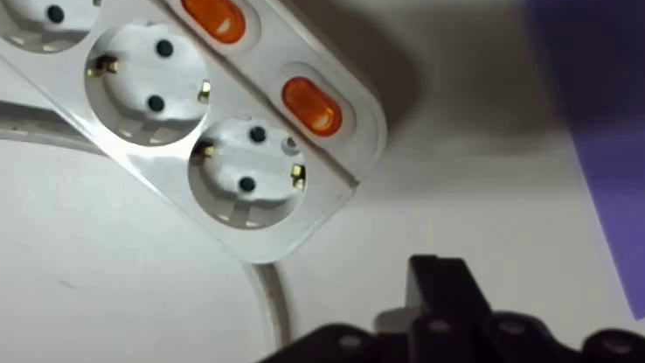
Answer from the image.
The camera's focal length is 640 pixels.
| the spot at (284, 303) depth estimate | 272 millimetres |
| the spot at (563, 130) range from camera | 248 millimetres |
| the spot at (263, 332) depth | 273 millimetres |
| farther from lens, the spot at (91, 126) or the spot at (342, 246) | the spot at (342, 246) |
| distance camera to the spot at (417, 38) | 237 millimetres |
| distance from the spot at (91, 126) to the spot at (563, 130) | 172 millimetres |
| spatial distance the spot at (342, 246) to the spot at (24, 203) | 129 millimetres |
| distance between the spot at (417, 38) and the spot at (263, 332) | 137 millimetres |
